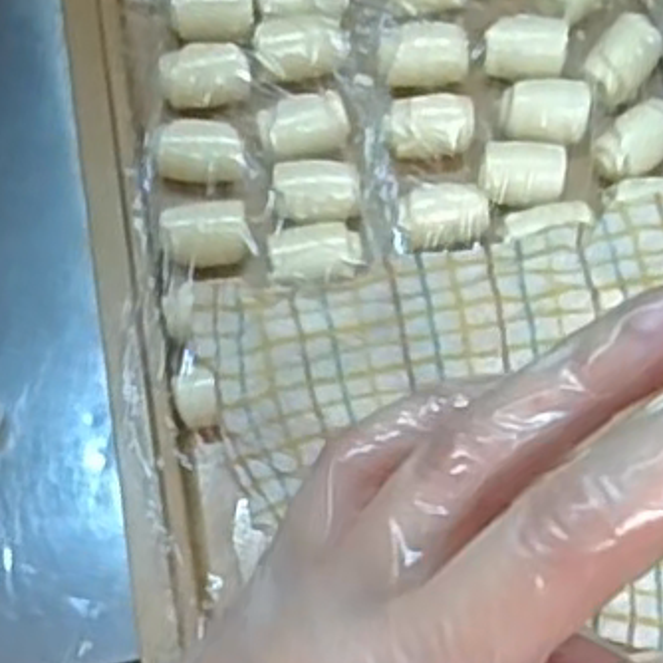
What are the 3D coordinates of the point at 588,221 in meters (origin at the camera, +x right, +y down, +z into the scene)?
(0.127, -0.054, 0.576)

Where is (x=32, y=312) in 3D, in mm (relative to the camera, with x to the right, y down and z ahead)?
(-152, -8, 612)

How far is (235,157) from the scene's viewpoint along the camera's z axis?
24.01 inches

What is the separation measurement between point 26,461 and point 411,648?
1.500ft

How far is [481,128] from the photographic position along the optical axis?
0.61 m

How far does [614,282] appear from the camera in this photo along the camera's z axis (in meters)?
0.56

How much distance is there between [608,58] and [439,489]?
0.50 m

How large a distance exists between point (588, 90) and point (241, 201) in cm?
18.9

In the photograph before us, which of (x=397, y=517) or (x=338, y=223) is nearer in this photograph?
(x=397, y=517)

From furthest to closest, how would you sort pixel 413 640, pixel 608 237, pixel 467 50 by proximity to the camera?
pixel 467 50 > pixel 608 237 > pixel 413 640

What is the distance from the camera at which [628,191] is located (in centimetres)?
58.5

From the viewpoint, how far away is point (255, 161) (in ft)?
2.01

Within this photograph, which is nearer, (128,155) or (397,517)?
(397,517)

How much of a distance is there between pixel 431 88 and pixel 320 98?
5.8cm

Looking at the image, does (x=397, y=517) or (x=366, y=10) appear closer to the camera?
(x=397, y=517)

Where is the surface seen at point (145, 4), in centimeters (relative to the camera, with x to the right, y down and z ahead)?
(-10.1, -17.7, 67.1)

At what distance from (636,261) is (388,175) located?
0.13m

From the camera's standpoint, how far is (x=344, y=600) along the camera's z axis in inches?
6.35

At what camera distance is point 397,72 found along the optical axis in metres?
0.63

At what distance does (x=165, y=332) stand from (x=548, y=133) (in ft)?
0.72

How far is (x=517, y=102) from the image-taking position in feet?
2.02

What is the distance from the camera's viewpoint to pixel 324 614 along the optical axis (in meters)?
0.16

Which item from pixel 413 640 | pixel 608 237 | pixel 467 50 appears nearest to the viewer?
pixel 413 640
